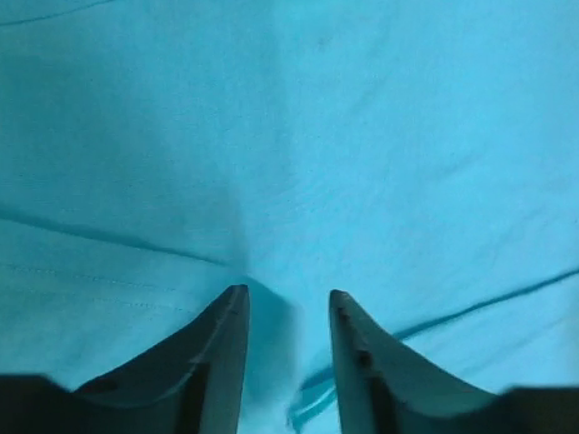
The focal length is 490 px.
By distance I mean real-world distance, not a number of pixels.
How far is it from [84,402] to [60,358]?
0.435 feet

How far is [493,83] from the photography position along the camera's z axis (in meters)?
0.238

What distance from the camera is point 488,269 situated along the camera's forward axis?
0.898 feet

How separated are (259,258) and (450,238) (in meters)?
0.112

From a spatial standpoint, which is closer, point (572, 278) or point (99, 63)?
point (99, 63)

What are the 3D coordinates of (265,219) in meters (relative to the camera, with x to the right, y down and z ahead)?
(-0.009, 0.001, 0.184)

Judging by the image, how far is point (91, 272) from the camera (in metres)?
0.151

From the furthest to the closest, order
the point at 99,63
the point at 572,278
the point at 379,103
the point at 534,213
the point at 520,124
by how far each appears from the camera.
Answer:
the point at 572,278 > the point at 534,213 > the point at 520,124 > the point at 379,103 > the point at 99,63

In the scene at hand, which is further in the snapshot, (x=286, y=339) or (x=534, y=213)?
(x=534, y=213)

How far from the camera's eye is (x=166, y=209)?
0.531 feet

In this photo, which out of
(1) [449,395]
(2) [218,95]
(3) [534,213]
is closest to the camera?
(1) [449,395]

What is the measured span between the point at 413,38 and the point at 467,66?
0.123 ft

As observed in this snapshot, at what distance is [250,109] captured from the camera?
17.1 centimetres

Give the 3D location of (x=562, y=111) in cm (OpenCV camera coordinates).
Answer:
(15.6, -6.0, 27.7)

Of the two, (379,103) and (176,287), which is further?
(379,103)

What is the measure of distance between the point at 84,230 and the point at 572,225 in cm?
29.8

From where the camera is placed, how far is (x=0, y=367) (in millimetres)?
146

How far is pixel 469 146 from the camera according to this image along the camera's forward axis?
0.240m

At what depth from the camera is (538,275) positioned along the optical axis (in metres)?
0.307

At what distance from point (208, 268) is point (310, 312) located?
0.055 m

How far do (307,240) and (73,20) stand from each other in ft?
0.363

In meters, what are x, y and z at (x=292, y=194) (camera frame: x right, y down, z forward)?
(0.001, -0.009, 0.188)

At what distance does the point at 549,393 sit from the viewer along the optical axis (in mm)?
33
